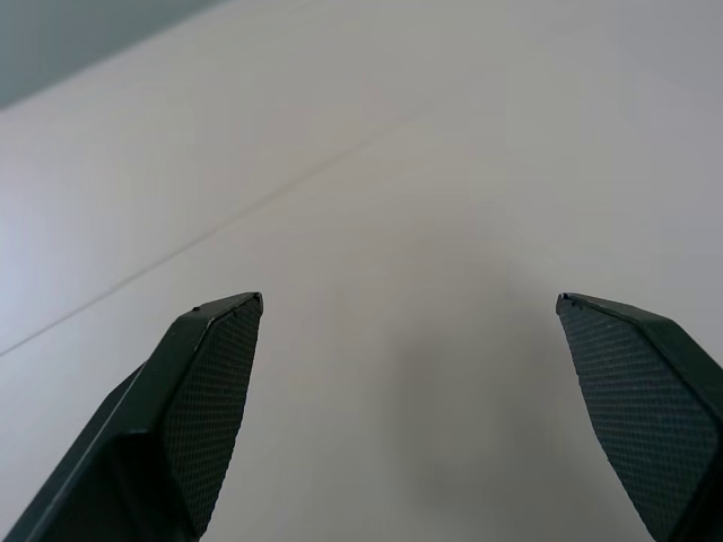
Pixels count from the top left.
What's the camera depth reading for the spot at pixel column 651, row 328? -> 0.072m
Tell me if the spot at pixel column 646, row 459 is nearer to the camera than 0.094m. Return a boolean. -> True
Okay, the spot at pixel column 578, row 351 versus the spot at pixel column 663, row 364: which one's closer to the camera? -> The spot at pixel column 663, row 364
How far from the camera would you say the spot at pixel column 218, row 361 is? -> 0.074m
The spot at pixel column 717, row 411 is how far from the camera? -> 0.057m
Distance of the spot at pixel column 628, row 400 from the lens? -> 0.075m
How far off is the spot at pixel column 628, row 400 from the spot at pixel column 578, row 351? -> 0.019m
